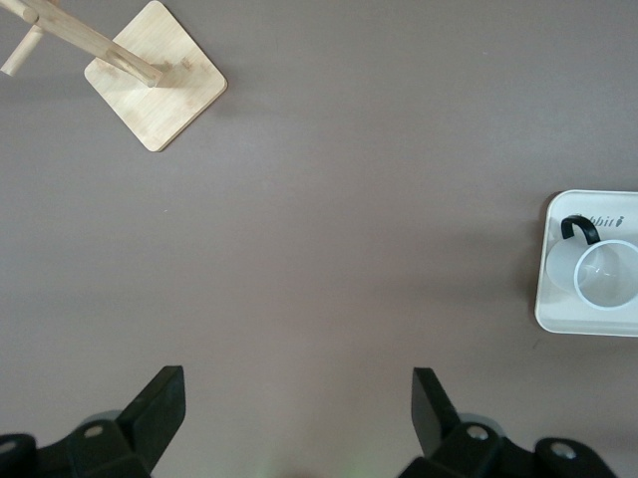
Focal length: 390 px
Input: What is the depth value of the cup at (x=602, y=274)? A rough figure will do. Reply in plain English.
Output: Looks like 58 cm.
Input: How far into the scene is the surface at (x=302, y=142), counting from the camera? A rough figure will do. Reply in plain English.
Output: 59 cm from the camera.
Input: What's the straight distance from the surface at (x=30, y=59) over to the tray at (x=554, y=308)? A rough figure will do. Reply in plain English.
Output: Around 90 cm.
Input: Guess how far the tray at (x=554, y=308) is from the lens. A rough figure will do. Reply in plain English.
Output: Depth: 60 cm.
